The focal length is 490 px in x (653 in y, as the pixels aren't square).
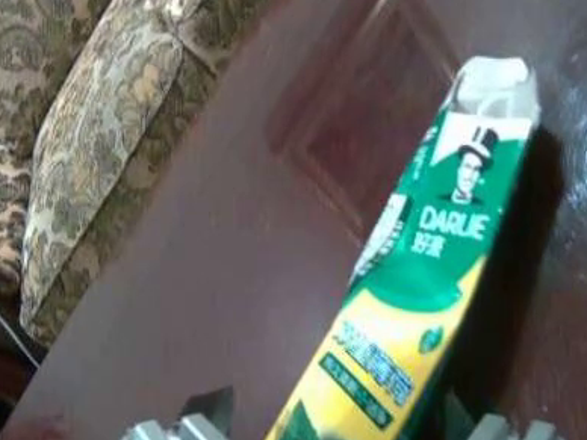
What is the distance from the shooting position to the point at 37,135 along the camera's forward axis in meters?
1.350

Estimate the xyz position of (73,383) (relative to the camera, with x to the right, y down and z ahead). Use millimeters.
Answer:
(-214, 120, 480)

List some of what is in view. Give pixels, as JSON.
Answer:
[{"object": "green-yellow wrapper tube", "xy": [419, 313]}]

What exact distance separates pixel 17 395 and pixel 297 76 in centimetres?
94.2

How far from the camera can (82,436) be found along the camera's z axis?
43.0cm

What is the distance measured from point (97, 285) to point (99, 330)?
0.050 meters

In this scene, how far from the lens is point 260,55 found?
1.539 feet

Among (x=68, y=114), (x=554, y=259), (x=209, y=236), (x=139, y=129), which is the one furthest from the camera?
(x=68, y=114)

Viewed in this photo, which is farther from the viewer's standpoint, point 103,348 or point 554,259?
point 103,348

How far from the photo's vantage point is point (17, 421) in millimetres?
536

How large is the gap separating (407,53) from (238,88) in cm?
19.8

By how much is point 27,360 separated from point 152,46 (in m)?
0.542

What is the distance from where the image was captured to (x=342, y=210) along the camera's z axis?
1.005 ft

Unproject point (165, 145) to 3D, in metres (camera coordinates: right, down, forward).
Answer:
(-0.232, -0.100, 0.909)

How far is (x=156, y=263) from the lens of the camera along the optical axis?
1.484 ft

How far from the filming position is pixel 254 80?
45.5 centimetres

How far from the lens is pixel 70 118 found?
111.2cm

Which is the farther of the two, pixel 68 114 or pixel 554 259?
pixel 68 114
